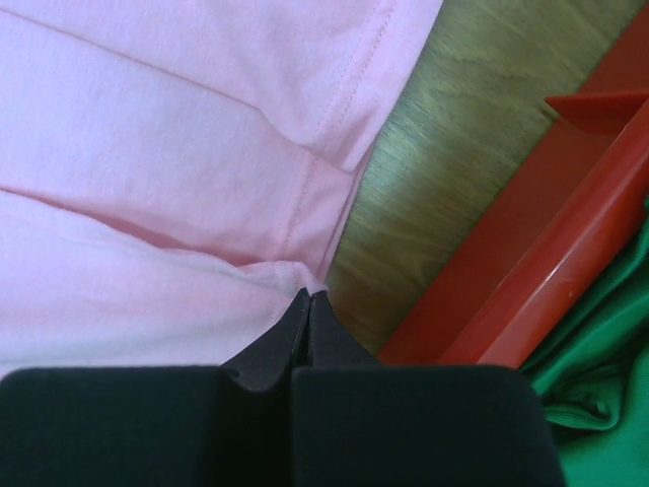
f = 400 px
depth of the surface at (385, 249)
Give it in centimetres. 17.7
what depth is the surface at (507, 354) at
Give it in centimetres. 10.6
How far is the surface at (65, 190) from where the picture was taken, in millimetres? 157
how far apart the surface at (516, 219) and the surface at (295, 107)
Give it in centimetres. 9.1
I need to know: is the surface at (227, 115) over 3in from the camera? yes
